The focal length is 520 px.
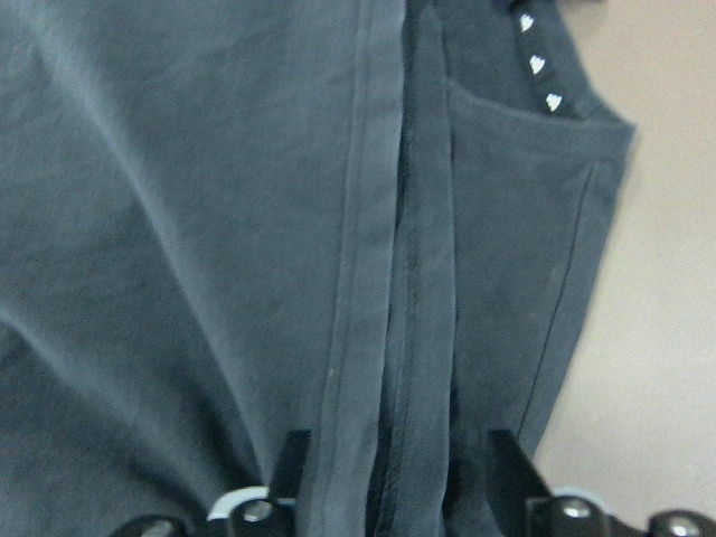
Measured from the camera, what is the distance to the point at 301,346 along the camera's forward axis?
22.2 centimetres

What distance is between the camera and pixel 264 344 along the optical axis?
0.223m

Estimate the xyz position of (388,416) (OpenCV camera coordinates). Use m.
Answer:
(0.012, 0.061, 0.211)

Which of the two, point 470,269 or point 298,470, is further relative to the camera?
point 470,269

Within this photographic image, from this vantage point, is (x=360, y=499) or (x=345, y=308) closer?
(x=360, y=499)

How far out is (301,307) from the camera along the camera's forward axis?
22.6cm

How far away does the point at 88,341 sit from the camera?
0.225 m

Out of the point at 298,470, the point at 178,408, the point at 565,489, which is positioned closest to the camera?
the point at 298,470

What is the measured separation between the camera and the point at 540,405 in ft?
0.676

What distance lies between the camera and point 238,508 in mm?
114

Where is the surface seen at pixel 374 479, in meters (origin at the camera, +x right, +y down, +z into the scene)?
(0.006, 0.084, 0.204)

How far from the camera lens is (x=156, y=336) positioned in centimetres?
22.7

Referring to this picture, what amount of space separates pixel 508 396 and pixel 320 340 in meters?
0.081

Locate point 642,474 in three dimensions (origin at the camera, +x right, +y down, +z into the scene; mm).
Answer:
(108, 79, 196)

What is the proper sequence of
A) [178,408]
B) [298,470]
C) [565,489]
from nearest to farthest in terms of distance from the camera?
[298,470] → [565,489] → [178,408]

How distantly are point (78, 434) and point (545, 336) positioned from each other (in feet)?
0.650

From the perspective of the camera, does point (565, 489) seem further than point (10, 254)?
No

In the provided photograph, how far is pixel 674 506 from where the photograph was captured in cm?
19.2

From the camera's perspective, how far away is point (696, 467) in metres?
0.194

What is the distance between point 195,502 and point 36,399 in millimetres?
83

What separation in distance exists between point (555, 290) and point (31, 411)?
0.744ft

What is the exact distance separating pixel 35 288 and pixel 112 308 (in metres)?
0.036
